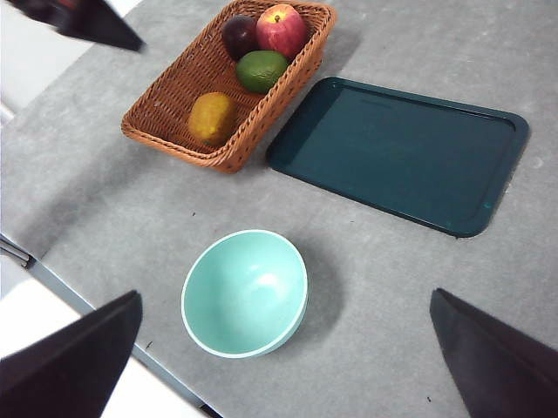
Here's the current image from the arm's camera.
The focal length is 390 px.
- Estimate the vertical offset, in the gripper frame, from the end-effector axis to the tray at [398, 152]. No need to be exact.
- 0.03 m down
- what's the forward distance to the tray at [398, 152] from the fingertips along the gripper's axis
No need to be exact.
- 0.34 m
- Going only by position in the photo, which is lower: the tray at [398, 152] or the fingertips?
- the fingertips
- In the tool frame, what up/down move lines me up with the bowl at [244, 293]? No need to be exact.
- 0.16 m down
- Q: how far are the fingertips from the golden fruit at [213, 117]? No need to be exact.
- 0.42 m
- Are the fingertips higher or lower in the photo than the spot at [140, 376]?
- higher
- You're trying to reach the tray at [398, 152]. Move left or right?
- right
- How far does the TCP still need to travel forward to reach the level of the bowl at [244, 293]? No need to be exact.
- 0.25 m
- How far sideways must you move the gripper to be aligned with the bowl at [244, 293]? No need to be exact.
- 0.04 m to the left
